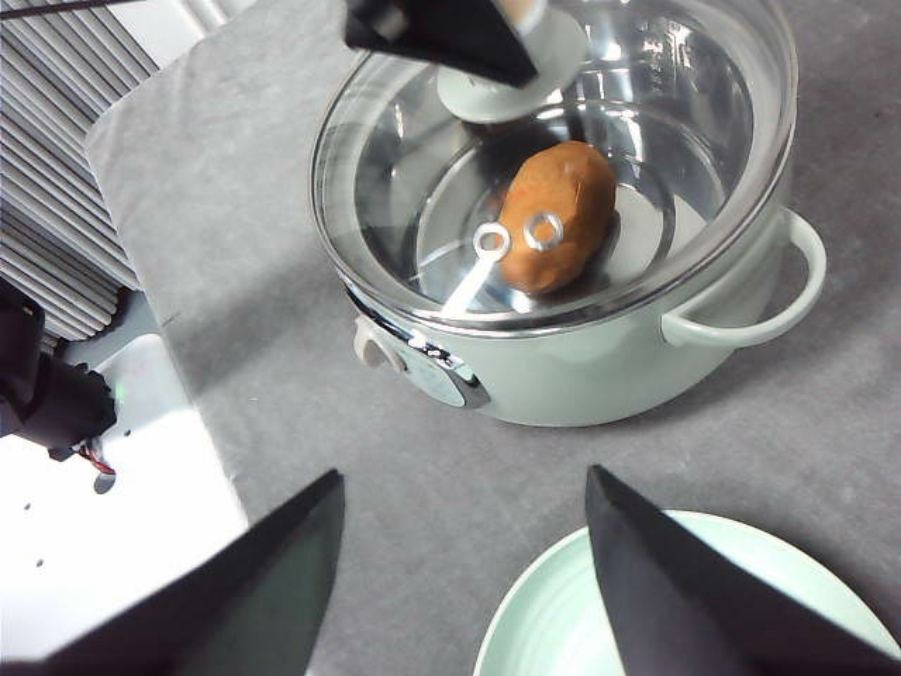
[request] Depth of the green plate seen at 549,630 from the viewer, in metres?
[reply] The camera is 0.333 metres from the green plate seen at 549,630.
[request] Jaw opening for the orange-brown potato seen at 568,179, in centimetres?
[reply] The orange-brown potato seen at 568,179: about 5.9 centimetres.
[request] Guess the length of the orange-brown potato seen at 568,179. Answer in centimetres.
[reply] Around 8.8 centimetres long.
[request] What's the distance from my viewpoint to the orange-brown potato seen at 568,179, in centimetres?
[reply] 34.1 centimetres from the camera.
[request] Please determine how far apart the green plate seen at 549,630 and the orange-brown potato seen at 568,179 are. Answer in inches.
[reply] Best guess: 9.3 inches.
